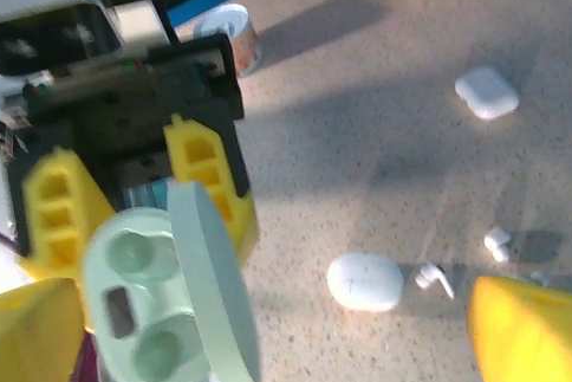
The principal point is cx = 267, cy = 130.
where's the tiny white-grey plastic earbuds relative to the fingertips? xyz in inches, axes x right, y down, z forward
(5.1, 3.3, 10.6)
